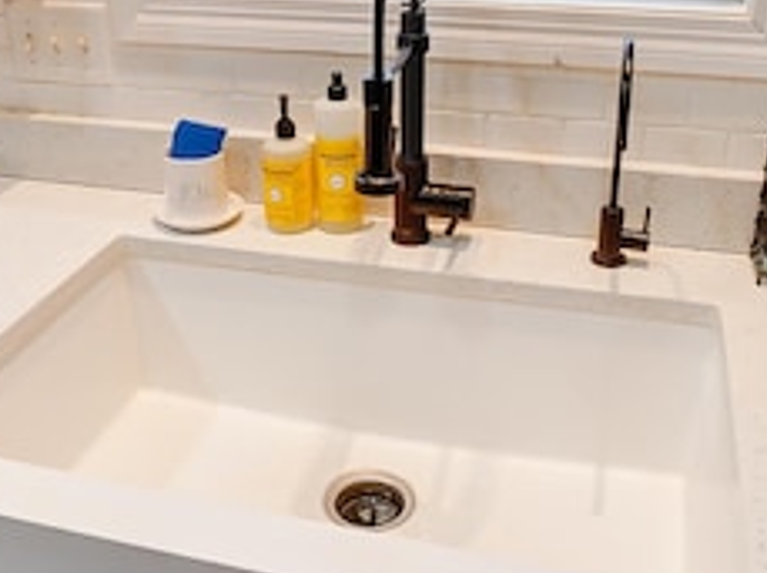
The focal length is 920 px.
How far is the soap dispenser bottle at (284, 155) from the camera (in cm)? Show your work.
Edge pixels: (282, 93), (290, 234)
Actual size ≈ 19.8 cm
Size in pixels = √((290 - 282)² + (234 - 93)²) = 141 px
Distance from the camera = focal length × actual size / size in pixels = 920 × 19.8 / 141 = 129.2 cm
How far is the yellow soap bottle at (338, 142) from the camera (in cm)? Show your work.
Edge pixels: (335, 71), (339, 231)
Actual size ≈ 22.1 cm
Size in pixels = √((339 - 335)² + (231 - 71)²) = 160 px
Distance from the camera = focal length × actual size / size in pixels = 920 × 22.1 / 160 = 127.1 cm
